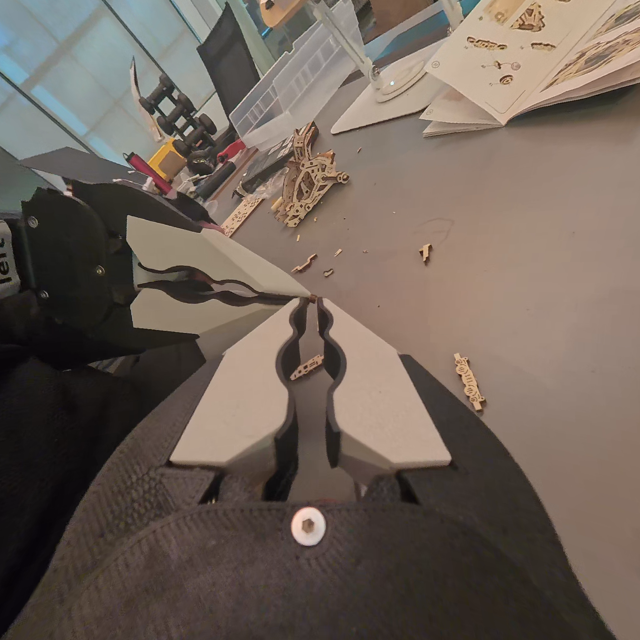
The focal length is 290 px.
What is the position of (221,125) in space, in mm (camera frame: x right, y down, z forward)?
(-1594, -3078, 4649)

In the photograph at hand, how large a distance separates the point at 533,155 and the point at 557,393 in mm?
180

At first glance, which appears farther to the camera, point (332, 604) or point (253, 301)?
point (253, 301)

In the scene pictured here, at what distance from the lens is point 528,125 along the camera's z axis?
23.6 centimetres

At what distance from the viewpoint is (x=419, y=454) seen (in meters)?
0.065

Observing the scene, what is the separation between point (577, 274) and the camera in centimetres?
15.2

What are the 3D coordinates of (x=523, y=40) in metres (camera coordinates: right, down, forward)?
(0.173, -0.238, 0.260)

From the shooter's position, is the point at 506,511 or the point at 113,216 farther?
the point at 113,216

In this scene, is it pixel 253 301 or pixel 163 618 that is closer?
pixel 163 618

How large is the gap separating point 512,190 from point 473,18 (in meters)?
0.181

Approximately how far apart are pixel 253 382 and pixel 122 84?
5750mm

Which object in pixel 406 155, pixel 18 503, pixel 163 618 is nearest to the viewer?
pixel 163 618

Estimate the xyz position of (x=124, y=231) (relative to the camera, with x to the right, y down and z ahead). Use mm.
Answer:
(-104, -46, 151)

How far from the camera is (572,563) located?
9.9 cm

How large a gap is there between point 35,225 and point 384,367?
0.195 m

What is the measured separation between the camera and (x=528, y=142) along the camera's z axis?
22.6 centimetres

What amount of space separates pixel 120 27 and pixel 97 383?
5.764m

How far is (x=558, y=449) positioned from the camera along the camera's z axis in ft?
0.386

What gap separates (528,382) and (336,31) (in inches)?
21.04

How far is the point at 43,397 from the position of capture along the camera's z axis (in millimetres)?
224

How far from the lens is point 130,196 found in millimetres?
146

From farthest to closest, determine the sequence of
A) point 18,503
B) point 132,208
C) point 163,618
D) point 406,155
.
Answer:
point 406,155, point 18,503, point 132,208, point 163,618

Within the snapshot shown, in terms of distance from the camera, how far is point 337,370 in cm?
10.3
